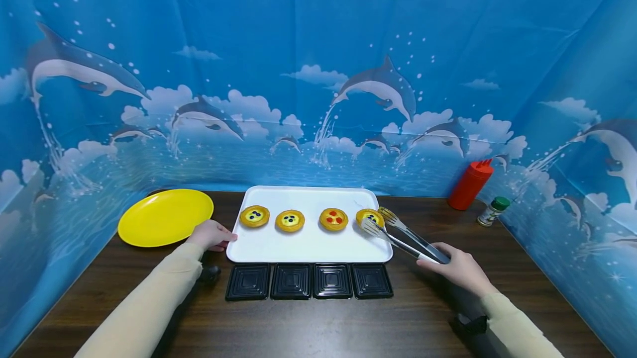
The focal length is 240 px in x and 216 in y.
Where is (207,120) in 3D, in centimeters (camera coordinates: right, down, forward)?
(-27.2, -14.8, 54.1)

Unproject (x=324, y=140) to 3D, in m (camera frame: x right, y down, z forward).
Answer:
(-0.005, -0.108, 0.606)

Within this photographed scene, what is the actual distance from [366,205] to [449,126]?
31.4 centimetres

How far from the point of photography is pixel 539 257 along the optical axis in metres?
0.573

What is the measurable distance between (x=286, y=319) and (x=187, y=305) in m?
0.185

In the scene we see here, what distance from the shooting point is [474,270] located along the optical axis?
0.435m

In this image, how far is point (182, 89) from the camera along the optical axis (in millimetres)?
495

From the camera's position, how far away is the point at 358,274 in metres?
0.506

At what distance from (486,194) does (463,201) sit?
11.2cm

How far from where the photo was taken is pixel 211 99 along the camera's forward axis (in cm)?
50.6

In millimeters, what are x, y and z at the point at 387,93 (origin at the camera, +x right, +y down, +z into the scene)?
(135, -210, 520)

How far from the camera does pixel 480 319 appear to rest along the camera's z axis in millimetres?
400

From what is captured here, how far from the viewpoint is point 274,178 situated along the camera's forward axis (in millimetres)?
695

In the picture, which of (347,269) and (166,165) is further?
(166,165)

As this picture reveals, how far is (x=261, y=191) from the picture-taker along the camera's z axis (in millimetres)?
669

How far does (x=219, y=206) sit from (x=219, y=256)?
1039 millimetres

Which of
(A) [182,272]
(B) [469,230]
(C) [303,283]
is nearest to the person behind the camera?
(A) [182,272]

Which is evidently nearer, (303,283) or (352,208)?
(303,283)

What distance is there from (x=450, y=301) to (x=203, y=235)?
51.2 centimetres

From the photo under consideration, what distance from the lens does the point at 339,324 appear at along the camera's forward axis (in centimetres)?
43.2

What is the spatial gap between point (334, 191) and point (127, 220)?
51.7 cm

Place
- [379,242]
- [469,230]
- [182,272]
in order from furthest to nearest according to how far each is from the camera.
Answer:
[469,230]
[379,242]
[182,272]

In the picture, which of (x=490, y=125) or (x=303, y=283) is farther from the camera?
(x=490, y=125)
